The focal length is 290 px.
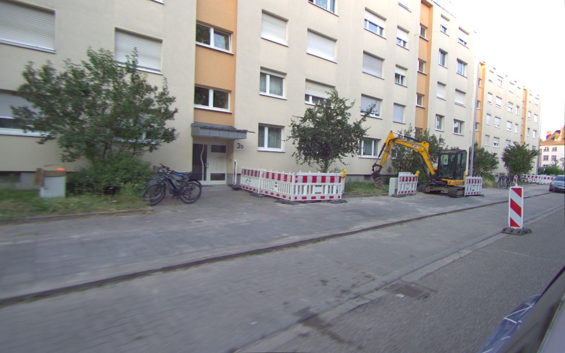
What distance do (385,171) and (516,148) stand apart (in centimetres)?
2895

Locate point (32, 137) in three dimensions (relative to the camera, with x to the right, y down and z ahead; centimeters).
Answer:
(-817, -113, 968)

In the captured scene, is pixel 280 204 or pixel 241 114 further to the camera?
pixel 241 114

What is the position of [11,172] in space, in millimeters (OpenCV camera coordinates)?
(-8101, -10, 8857)

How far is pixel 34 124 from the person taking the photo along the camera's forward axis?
759 centimetres

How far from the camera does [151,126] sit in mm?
9871

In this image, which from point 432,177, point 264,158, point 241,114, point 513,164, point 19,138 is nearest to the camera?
point 19,138

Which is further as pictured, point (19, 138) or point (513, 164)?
point (513, 164)

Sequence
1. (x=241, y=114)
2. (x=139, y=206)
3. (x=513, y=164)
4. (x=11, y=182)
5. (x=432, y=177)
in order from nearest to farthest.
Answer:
(x=139, y=206) → (x=11, y=182) → (x=241, y=114) → (x=432, y=177) → (x=513, y=164)

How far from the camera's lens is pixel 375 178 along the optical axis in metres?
20.8

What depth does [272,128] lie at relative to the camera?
630 inches

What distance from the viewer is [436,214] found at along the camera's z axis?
31.6 feet

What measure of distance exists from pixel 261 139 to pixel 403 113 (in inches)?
516

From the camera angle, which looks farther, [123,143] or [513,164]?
[513,164]

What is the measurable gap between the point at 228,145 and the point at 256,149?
141cm

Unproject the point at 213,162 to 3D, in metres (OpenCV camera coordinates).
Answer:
(-3.17, -0.50, 14.27)

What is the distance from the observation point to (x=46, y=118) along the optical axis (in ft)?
24.0

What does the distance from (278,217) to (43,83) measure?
22.2ft

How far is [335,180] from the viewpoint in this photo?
1108 cm

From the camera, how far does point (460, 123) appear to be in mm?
28676

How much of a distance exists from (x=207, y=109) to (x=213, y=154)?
207 cm

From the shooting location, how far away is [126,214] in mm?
7103

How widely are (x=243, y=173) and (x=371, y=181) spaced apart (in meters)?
8.82
